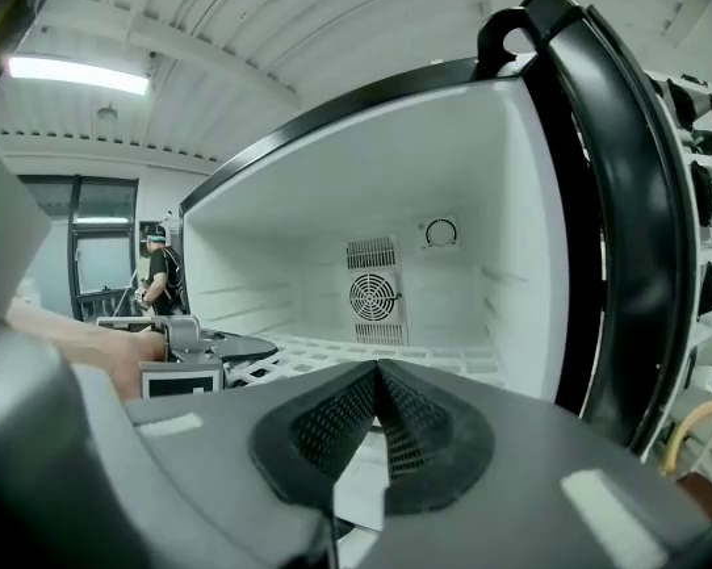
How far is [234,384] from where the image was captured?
0.189 metres

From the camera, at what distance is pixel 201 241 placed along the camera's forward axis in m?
0.271

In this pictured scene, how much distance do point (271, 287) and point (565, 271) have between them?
42.9 cm

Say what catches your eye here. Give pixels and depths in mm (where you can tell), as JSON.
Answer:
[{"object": "round fan", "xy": [373, 295], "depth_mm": 370}, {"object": "black door", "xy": [620, 196]}]

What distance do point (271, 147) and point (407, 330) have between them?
12.92 inches

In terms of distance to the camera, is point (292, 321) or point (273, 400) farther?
point (292, 321)

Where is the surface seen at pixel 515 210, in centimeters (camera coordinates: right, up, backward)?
(11.0, 5.0, -10.6)

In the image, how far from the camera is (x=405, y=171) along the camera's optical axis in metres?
0.175

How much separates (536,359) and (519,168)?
119 millimetres

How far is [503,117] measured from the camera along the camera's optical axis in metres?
0.076

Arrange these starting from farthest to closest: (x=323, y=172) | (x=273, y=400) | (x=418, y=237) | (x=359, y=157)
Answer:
(x=418, y=237), (x=323, y=172), (x=359, y=157), (x=273, y=400)

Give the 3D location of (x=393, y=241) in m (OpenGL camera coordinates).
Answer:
(0.065, 0.076, -0.339)

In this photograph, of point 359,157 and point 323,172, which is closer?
point 359,157

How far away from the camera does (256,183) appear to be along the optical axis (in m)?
0.179

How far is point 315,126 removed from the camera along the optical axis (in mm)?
123

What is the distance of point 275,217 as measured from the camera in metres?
0.282

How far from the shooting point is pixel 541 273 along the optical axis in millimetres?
81

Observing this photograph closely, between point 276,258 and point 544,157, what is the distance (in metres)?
0.428
